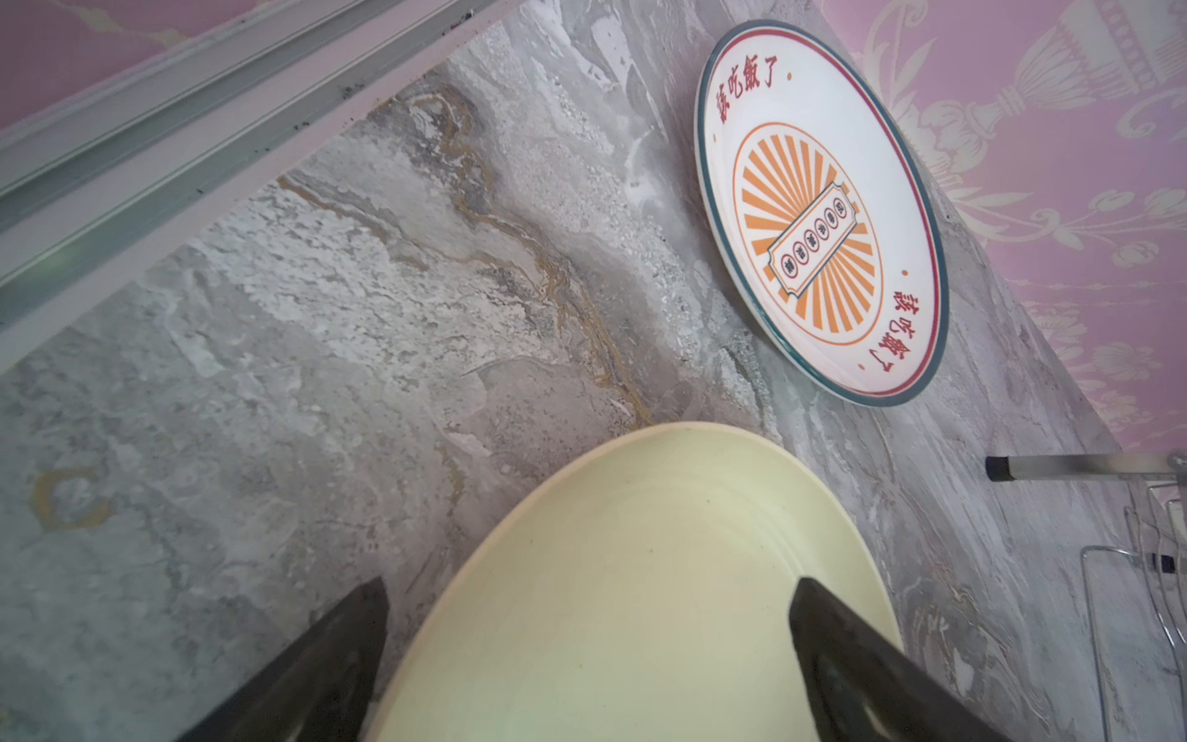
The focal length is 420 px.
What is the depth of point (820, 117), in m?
0.255
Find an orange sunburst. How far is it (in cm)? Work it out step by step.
Pixel: (816, 212)
Endpoints: (754, 130), (861, 337)
Size in the image = sqrt((861 - 754)^2 + (337 - 130)^2) = 233 px
Physical size: about 12.4 cm
Depth = focal length * physical size / size in the image = 420 * 12.4 / 233 = 22.4 cm
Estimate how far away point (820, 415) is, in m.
0.216
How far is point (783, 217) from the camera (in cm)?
22.4
